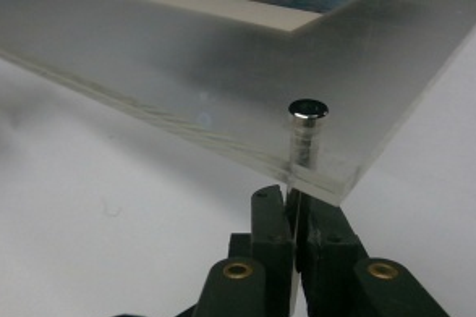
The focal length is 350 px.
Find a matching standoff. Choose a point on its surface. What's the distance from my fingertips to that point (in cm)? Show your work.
Where the fingertips would meet: at (287, 214), depth ≈ 11.2 cm
Matching standoff: at (306, 135), depth ≈ 7.1 cm
Ahead = object depth - fingertip depth = 7.1 - 11.2 = -4.1 cm
Right of the fingertips ≈ 0.1 cm
Down from the fingertips ≈ -1.8 cm
Straight-line distance = sqrt(ahead^2 + right^2 + down^2) = sqrt((-4.1)^2 + 0.1^2 + (-1.8)^2) = 4.5 cm
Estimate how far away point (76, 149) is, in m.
0.20
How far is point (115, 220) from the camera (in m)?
0.17
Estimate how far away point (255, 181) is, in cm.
17.3
